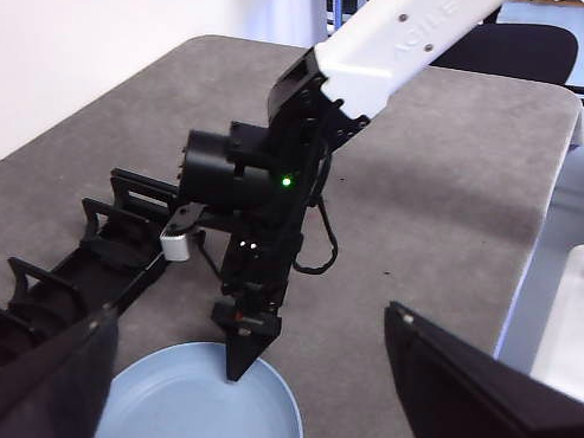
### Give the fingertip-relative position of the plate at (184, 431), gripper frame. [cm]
6.1 cm to the left; 28.5 cm down; 27.5 cm forward

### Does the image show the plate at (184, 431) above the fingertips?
no

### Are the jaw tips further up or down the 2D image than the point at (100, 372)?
up

